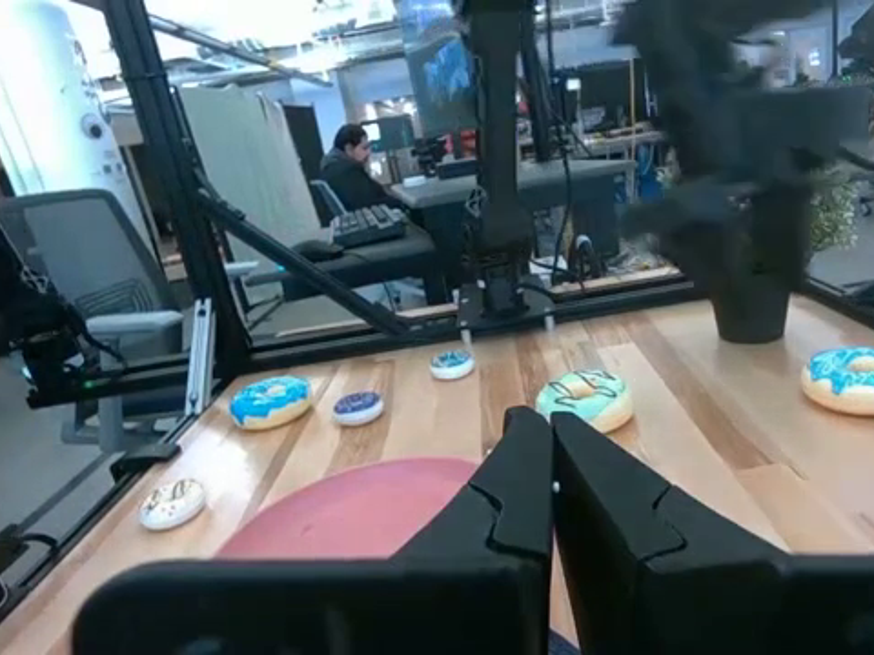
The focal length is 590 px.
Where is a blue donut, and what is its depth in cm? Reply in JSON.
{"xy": [268, 403], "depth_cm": 60.6}
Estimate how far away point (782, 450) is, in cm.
42.4
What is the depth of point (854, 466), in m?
0.392
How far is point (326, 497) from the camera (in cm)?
42.7
